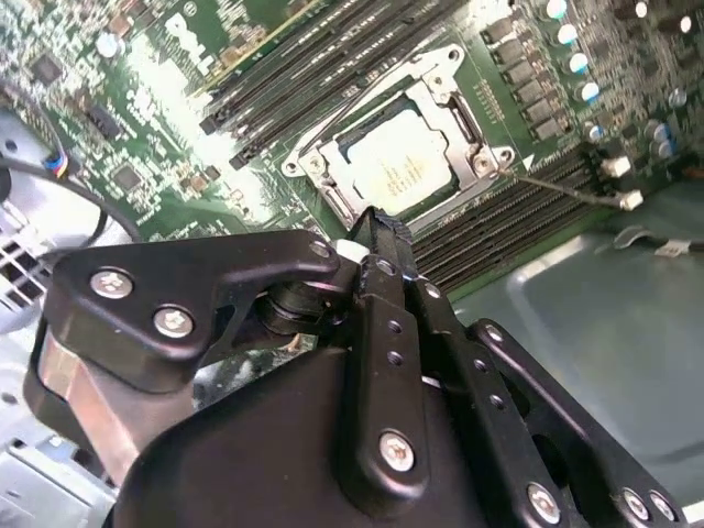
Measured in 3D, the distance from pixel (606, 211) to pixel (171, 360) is 243 millimeters.
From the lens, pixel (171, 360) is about 68 millimeters away.
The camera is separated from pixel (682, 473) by 129 millimeters.
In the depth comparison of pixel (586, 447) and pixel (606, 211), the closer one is pixel (586, 447).
